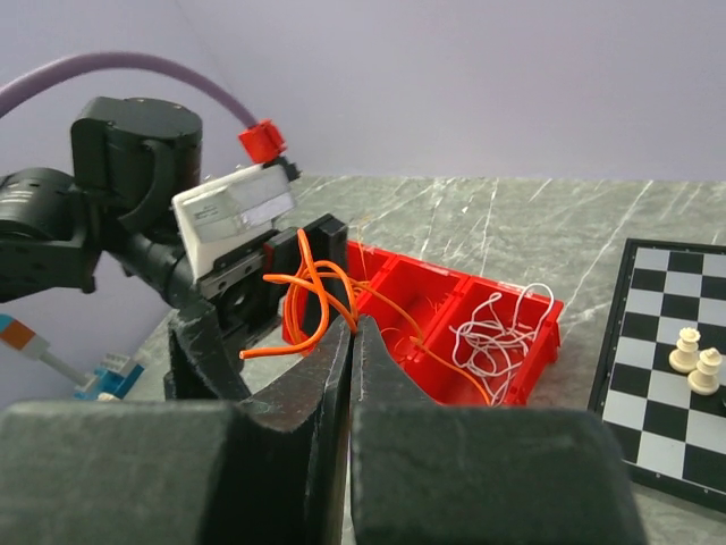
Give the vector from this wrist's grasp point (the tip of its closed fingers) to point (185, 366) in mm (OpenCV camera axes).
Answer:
(-93, 32, 85)

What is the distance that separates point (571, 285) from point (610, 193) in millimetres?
195

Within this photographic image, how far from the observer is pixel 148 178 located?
0.262 meters

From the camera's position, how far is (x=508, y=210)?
0.747m

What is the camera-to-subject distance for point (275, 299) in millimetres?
301

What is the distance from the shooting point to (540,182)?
76.6cm

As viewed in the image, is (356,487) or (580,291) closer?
(356,487)

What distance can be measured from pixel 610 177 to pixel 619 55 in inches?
7.71

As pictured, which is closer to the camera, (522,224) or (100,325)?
(522,224)

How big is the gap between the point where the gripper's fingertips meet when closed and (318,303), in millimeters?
156

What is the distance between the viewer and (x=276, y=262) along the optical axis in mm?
274

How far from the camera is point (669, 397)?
0.450 metres

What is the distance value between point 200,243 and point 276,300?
0.084m

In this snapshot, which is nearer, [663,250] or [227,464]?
[227,464]

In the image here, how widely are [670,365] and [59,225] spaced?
56.4 centimetres

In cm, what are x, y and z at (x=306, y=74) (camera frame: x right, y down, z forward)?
(-12.5, -38.0, 86.3)

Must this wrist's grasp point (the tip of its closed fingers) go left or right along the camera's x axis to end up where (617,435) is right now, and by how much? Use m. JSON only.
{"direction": "right", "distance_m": 0.253}

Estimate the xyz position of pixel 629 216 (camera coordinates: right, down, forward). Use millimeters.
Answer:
(379, -80, 650)

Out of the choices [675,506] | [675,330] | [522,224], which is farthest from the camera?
[522,224]

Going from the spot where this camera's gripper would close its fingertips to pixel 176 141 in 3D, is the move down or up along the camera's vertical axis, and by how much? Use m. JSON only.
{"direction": "up", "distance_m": 0.092}

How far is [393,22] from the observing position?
2.308 feet

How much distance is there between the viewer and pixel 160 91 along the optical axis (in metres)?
0.872

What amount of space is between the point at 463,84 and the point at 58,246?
2.095 feet

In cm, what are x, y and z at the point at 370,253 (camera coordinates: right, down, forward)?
(-0.2, -2.5, 67.6)

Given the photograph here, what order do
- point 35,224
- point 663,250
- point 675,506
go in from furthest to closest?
point 663,250
point 675,506
point 35,224

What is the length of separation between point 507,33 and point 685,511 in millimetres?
612

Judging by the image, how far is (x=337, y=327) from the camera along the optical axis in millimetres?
129
